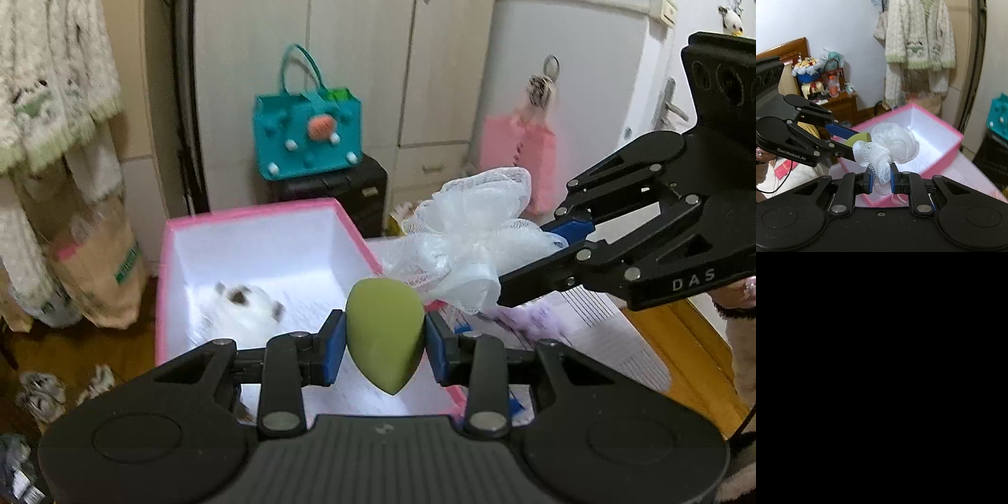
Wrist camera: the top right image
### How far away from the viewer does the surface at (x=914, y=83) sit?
Around 143 cm

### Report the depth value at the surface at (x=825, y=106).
Around 102 cm

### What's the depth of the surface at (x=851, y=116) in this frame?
Around 120 cm

